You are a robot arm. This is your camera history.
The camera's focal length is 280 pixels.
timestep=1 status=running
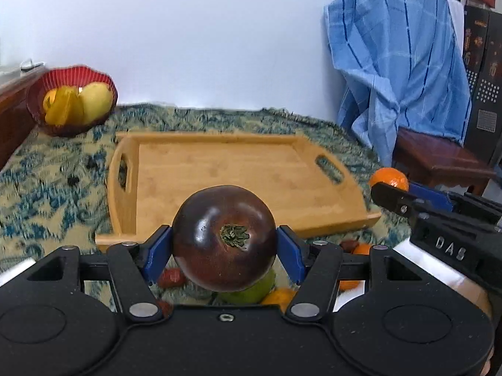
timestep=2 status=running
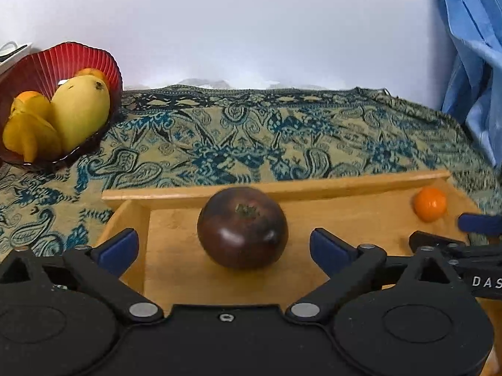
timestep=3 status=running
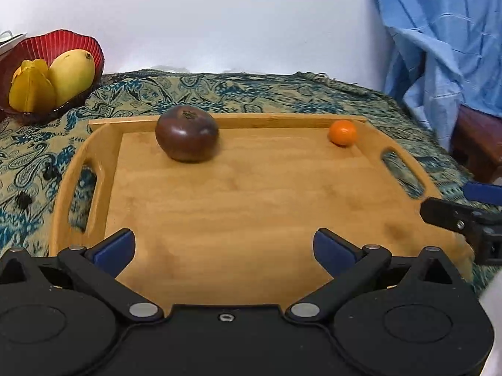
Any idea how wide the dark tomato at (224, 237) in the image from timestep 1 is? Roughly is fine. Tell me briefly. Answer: Something like 52 mm.
